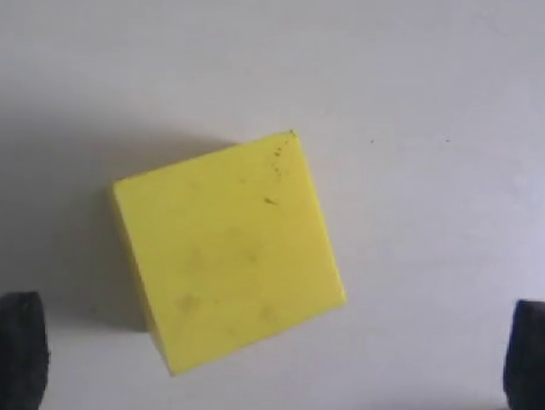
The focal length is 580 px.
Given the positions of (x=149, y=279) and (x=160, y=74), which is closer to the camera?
(x=149, y=279)

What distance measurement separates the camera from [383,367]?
262mm

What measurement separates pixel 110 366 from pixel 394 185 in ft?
0.463

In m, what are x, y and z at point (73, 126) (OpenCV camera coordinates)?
(-0.075, -0.029, 0.222)

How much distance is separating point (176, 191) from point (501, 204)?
177mm

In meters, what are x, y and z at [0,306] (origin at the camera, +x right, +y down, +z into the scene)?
(-0.049, 0.018, 0.108)

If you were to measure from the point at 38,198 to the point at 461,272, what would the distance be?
0.612 feet

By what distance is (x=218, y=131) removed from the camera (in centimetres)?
23.9

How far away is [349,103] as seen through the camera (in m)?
0.257

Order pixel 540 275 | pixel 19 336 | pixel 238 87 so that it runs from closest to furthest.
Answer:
1. pixel 19 336
2. pixel 238 87
3. pixel 540 275

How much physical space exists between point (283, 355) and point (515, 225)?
0.130 metres

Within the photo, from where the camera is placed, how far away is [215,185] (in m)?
0.175

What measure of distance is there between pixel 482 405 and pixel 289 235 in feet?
0.517

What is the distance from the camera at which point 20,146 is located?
216 mm

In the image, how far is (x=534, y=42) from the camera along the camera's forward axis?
28.8 centimetres

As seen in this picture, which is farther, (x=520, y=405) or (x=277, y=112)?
(x=277, y=112)

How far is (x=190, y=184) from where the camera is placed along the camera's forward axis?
173 millimetres

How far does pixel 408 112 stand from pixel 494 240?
75 mm

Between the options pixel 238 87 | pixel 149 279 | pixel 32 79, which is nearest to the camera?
pixel 149 279

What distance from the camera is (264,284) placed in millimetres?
180

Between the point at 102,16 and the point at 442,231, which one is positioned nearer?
the point at 102,16

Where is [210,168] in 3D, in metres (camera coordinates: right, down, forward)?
(-0.019, -0.011, 0.175)

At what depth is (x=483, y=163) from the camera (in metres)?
0.279
